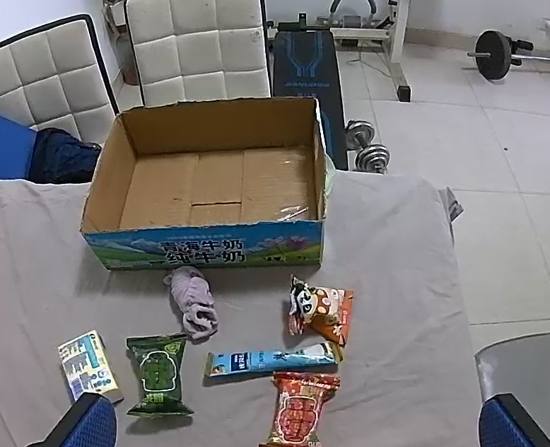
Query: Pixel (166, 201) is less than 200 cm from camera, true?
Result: yes
